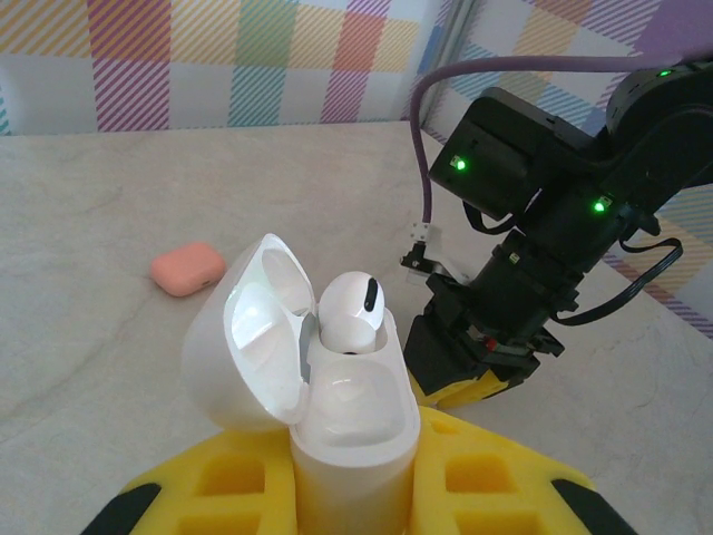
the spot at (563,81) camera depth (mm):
711
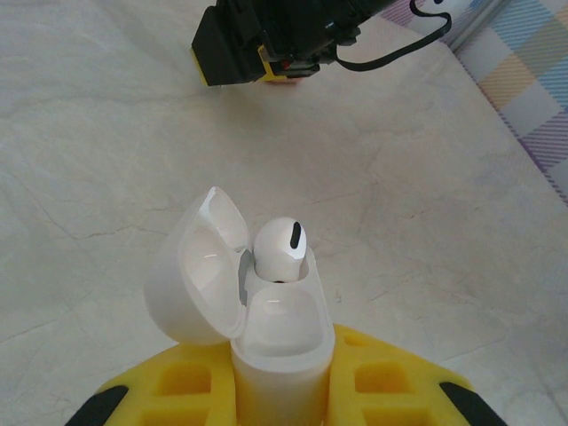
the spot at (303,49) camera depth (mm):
264
